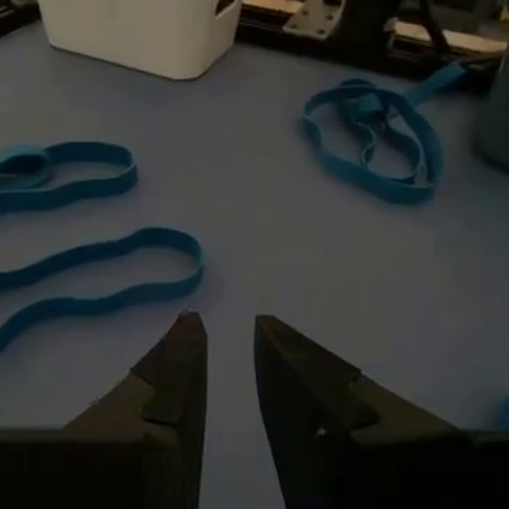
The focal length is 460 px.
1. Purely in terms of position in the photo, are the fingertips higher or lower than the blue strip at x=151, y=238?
Lower.
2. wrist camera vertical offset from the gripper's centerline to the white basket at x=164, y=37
Up by 4.1 in.
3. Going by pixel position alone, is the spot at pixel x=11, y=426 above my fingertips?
No.
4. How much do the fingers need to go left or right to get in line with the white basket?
Left by 1.4 in.
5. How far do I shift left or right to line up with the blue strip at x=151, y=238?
Left by 1.4 in.
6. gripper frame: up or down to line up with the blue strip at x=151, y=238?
Down.
